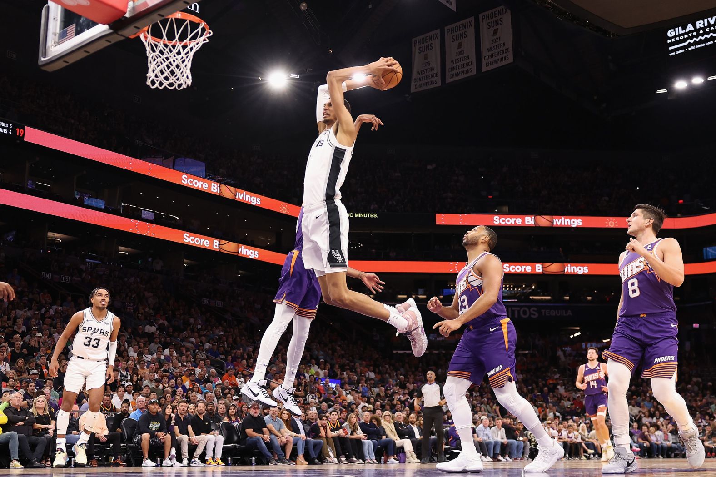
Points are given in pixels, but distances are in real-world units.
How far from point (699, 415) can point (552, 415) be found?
25.0 feet

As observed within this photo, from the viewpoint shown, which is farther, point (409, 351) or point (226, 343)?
point (409, 351)

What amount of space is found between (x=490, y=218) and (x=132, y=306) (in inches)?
724

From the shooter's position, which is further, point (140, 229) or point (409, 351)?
point (409, 351)

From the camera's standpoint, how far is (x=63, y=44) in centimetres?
679

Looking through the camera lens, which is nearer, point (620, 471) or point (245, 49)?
point (620, 471)

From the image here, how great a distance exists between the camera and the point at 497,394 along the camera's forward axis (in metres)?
6.34

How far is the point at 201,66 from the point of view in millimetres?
27891

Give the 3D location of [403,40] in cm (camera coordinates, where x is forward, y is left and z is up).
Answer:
(2597, -179, 785)

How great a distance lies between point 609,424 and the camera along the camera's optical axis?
20.7m

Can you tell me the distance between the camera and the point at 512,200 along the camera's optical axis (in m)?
34.2

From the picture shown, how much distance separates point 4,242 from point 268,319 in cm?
1102

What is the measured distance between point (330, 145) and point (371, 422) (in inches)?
466

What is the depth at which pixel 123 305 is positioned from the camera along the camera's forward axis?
22.9 metres

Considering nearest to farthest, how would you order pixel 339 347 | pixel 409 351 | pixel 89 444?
pixel 89 444 < pixel 339 347 < pixel 409 351

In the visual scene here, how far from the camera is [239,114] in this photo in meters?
33.6

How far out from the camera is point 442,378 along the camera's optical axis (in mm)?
29109

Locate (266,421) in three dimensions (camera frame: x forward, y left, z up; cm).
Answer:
(1411, 196, -394)

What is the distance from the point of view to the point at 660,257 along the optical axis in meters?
6.36

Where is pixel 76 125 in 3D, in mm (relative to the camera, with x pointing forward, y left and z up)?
(25297, 10870, 4371)

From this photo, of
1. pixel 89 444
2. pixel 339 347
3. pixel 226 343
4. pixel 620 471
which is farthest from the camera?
pixel 339 347

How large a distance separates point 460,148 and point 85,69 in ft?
67.9

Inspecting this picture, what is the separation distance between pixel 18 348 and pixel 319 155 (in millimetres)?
12985
